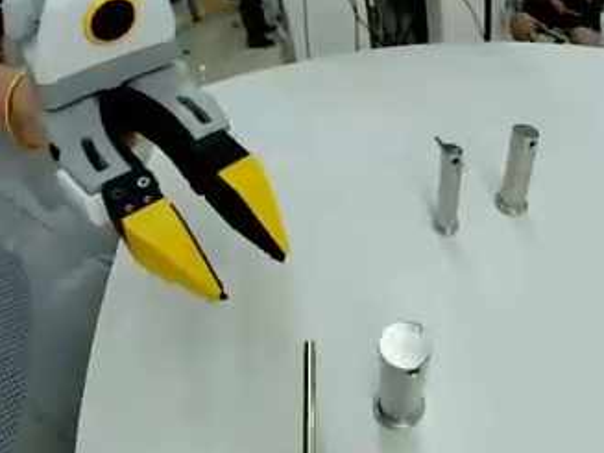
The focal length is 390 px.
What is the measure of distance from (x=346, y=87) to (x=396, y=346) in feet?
1.26

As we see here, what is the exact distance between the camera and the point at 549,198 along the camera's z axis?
0.857ft

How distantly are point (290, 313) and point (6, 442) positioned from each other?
0.748 feet

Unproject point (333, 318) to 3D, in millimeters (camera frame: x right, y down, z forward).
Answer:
(18, 52, 218)

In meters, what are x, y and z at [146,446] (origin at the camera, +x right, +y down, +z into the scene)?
(-0.084, 0.116, 0.174)

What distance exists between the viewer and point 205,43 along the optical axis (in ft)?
12.52

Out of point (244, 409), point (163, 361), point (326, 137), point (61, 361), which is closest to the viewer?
point (244, 409)

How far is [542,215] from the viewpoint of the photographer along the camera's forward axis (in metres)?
0.25

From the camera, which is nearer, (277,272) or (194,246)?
(194,246)

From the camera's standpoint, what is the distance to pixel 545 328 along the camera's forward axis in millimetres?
186

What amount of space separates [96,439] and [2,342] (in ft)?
0.40

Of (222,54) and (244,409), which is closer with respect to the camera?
(244,409)

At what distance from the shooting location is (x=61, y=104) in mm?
161

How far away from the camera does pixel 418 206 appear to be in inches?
10.87

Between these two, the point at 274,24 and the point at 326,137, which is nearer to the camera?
the point at 326,137

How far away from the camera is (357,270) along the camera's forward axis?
0.790 feet

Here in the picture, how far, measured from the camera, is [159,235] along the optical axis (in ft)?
0.47

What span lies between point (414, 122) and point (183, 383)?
307mm

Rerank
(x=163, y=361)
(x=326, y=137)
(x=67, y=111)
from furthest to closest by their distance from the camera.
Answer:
1. (x=326, y=137)
2. (x=163, y=361)
3. (x=67, y=111)

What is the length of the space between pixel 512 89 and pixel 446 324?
13.63 inches

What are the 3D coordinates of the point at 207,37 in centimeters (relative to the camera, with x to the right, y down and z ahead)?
(-102.5, -217.0, 400.0)

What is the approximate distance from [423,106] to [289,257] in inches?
9.50

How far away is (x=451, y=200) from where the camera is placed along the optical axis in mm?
233
